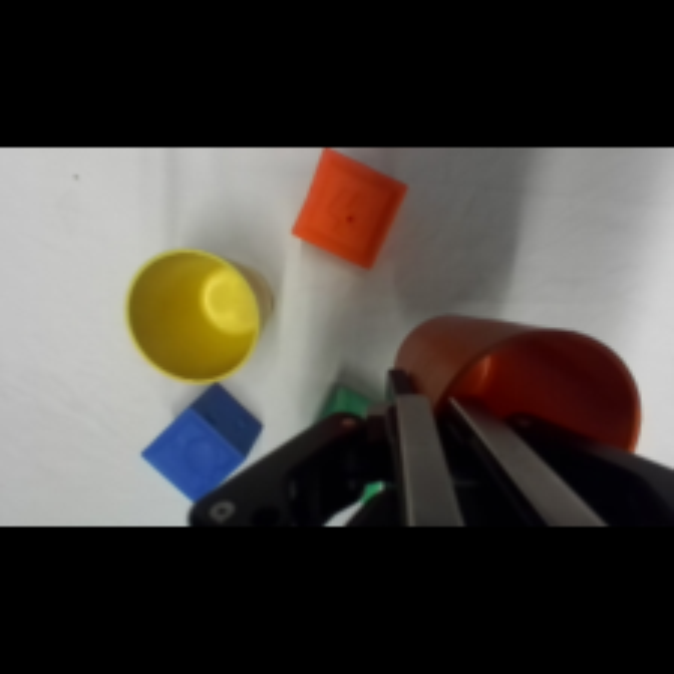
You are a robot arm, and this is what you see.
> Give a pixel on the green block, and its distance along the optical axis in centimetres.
(350, 401), 27.4 centimeters
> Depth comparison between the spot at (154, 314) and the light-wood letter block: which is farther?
no light-wood letter block in this image
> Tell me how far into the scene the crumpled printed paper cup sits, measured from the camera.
not in this picture
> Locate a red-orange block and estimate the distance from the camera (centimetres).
(350, 209), 22.1 centimeters
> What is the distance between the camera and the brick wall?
not in frame
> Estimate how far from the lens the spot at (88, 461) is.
32.4 centimeters
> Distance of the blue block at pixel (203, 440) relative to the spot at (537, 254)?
27.8 centimeters
